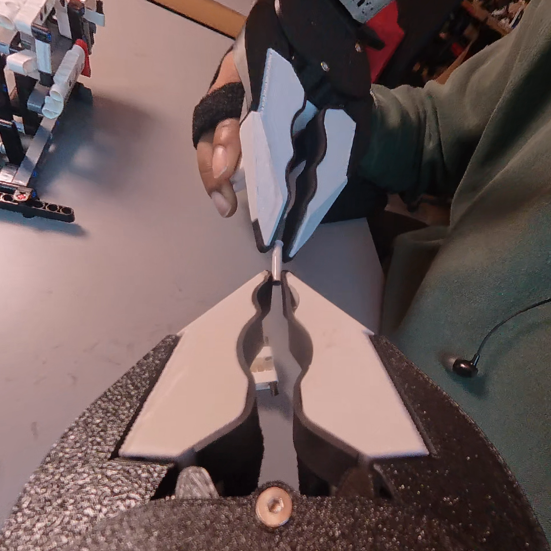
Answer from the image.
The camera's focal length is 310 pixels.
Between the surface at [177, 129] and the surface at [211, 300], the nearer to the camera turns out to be the surface at [211, 300].
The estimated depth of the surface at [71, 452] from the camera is 6.1cm.
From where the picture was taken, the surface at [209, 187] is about 19.4cm away.
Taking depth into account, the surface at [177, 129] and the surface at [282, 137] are 22.5cm apart.
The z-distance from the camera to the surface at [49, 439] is 14.8cm.
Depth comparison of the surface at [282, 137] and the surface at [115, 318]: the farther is the surface at [115, 318].
